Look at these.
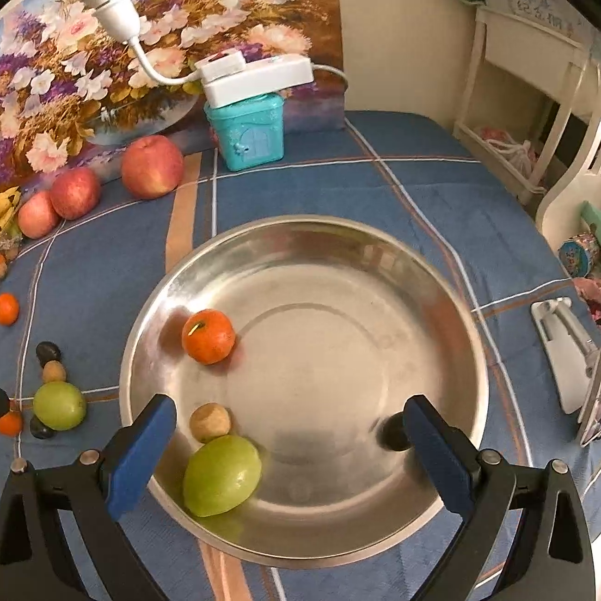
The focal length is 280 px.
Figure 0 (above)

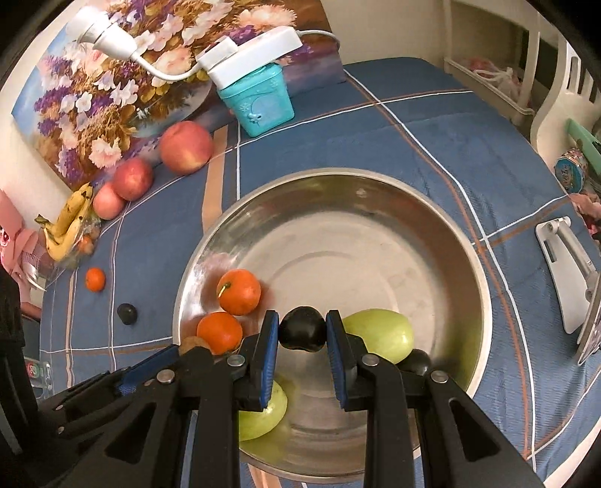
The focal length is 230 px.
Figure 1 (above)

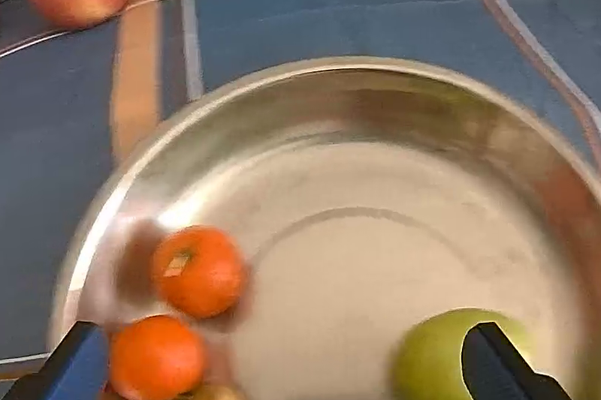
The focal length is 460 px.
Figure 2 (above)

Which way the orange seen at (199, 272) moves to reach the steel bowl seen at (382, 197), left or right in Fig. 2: right.
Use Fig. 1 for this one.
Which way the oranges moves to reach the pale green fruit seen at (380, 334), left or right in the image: right.
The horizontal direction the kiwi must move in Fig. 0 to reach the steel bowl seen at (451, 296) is right.
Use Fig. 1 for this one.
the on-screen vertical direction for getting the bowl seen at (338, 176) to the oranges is down
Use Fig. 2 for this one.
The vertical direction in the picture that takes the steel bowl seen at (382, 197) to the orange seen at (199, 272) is down.
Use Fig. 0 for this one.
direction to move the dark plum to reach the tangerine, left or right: left
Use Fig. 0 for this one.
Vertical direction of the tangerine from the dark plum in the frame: up
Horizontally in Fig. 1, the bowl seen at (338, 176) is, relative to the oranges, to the right.
